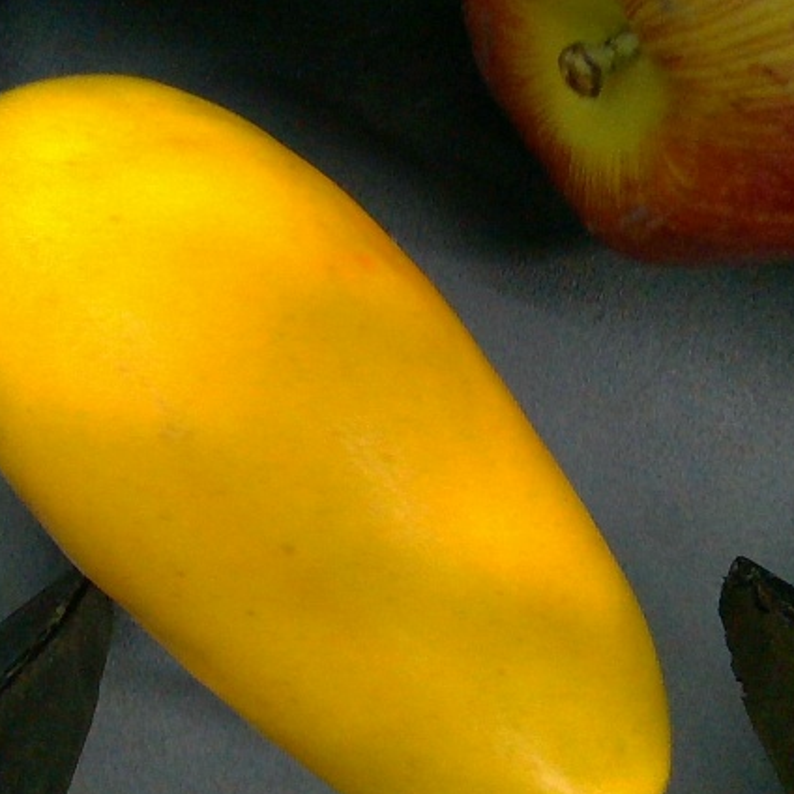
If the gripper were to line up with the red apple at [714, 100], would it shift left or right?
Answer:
right
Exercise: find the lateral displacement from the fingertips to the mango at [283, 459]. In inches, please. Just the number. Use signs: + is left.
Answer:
+0.5
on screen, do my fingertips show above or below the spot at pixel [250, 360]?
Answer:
below
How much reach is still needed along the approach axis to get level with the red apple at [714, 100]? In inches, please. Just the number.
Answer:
0.3
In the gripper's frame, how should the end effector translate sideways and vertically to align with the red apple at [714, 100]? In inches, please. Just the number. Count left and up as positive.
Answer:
(-1.2, +2.3)
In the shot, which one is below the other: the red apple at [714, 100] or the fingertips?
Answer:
the fingertips
